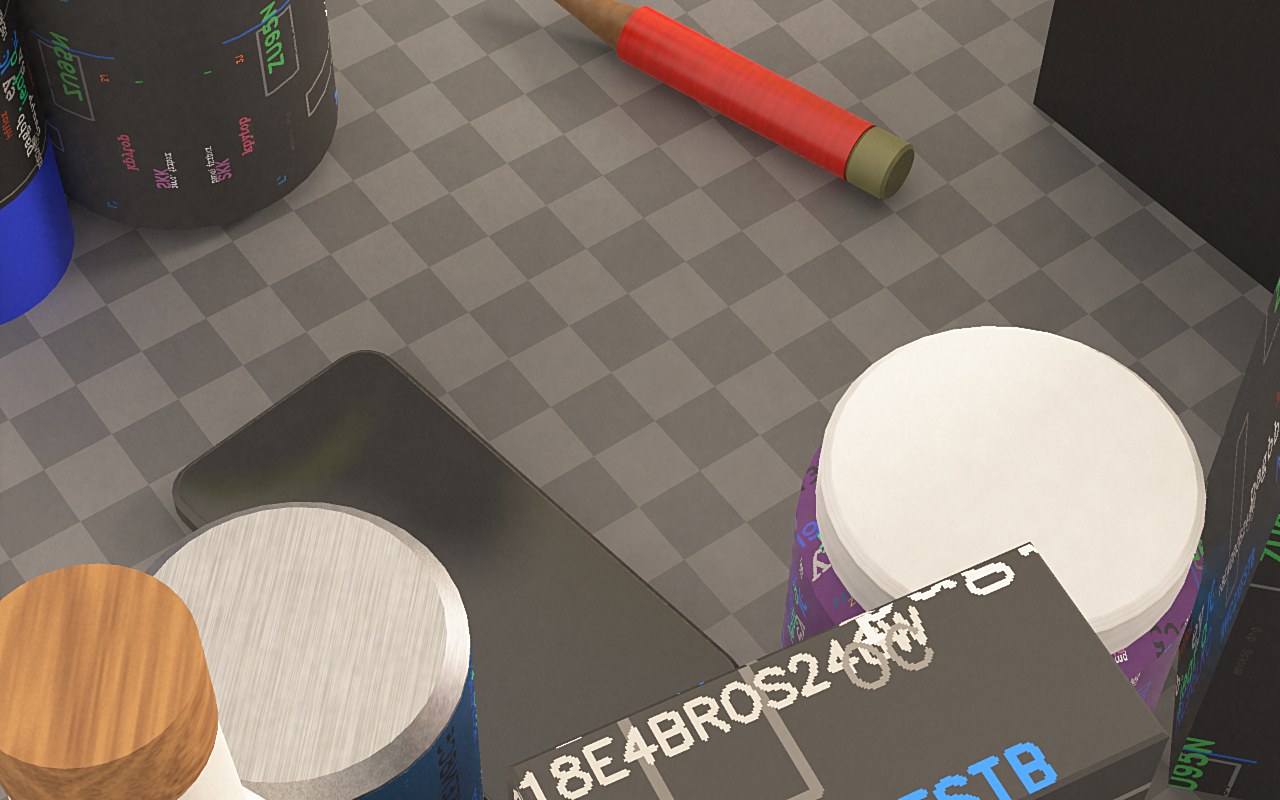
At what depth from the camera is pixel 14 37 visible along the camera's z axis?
578mm

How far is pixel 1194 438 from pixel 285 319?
24.0cm

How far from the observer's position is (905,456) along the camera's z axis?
443 mm

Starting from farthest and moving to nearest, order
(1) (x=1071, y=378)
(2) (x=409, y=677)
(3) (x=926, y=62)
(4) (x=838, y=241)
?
(3) (x=926, y=62) > (4) (x=838, y=241) > (1) (x=1071, y=378) > (2) (x=409, y=677)

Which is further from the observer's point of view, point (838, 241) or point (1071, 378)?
point (838, 241)

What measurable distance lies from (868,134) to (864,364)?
6.9 centimetres

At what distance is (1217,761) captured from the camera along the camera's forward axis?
537mm

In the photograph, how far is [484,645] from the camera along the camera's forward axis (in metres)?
0.561

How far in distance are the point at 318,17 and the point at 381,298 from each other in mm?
76

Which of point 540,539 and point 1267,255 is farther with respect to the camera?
point 1267,255

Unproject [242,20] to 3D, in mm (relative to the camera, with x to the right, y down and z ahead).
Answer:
(-99, -95, 592)

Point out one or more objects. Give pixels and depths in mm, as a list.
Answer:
- marker (750, 94): 661 mm

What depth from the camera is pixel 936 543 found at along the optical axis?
431mm

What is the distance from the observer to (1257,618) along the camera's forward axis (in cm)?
49.0

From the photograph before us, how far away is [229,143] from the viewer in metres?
0.620

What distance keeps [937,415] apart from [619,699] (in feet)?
0.454

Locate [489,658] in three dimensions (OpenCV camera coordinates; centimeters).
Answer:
(-3.5, 6.1, 55.9)

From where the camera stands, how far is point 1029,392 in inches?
17.79
